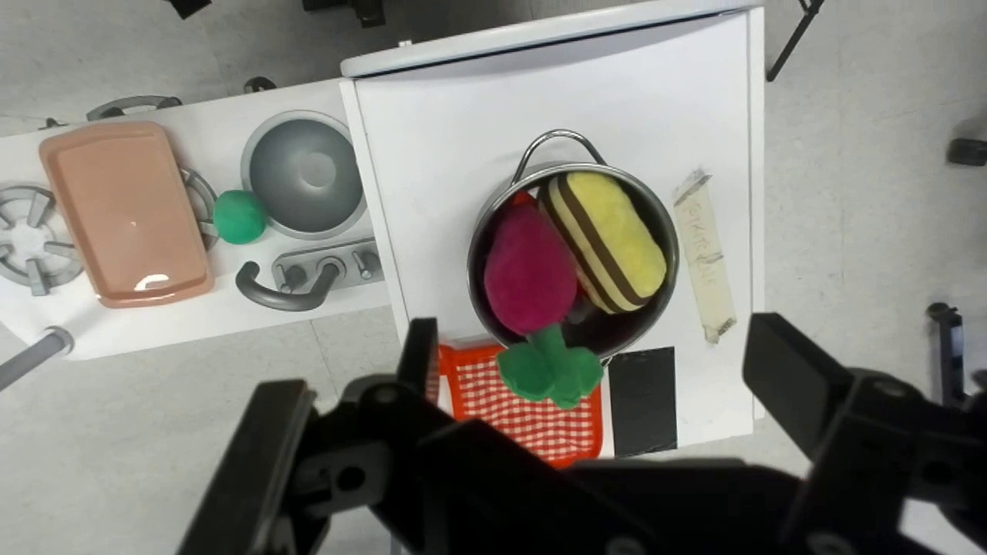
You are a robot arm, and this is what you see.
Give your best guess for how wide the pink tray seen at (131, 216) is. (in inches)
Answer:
6.0
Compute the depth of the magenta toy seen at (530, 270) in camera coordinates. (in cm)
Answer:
29.6
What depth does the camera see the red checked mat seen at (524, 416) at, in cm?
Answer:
40.3
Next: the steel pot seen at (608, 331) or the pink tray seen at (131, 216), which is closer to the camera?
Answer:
steel pot
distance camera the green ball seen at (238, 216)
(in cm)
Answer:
68.4
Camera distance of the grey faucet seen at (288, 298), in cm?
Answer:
60.5
